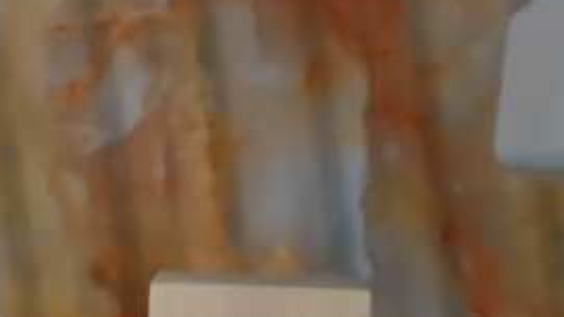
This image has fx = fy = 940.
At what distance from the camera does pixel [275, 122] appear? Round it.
Pixel [275, 122] sits about 35 cm away.
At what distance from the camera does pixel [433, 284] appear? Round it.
Pixel [433, 284] sits about 36 cm away.
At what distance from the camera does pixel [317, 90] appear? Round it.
Pixel [317, 90] sits about 36 cm away.
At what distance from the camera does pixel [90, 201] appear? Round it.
Pixel [90, 201] sits about 35 cm away.
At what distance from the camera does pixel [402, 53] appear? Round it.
Pixel [402, 53] sits about 36 cm away.
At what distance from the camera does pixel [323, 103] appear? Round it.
Pixel [323, 103] sits about 36 cm away.
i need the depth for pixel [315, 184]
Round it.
Pixel [315, 184] sits about 36 cm away.
